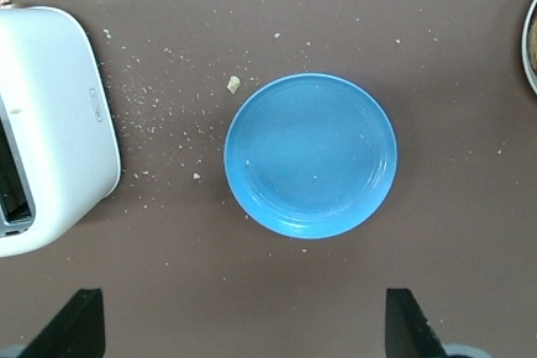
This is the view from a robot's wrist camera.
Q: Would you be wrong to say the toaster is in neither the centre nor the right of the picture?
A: no
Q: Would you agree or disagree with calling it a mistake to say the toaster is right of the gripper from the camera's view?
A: agree
